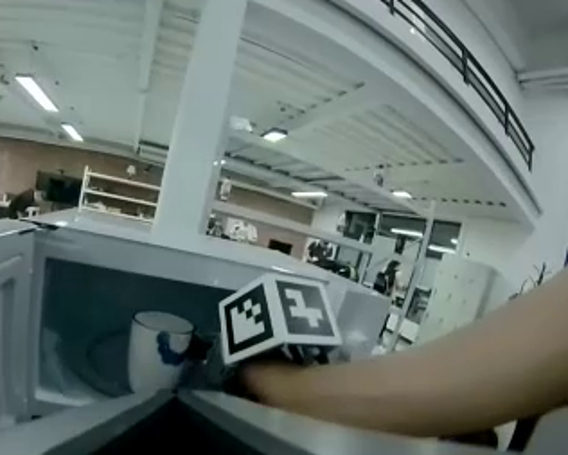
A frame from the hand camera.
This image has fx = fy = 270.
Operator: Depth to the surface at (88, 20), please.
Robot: 160.9cm
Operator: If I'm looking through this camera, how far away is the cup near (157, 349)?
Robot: 28.1cm
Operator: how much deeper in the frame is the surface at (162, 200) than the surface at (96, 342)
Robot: 87.5cm
